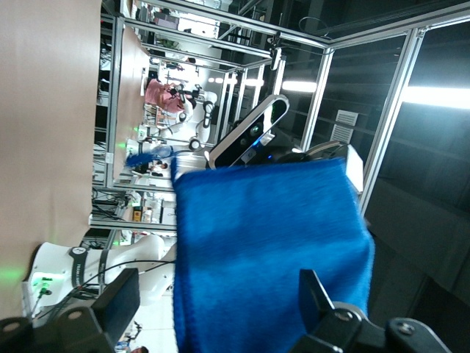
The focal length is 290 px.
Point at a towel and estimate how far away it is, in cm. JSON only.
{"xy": [255, 224], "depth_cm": 17.8}
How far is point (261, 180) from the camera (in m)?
0.191
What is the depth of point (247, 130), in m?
0.284
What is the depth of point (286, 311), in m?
0.167
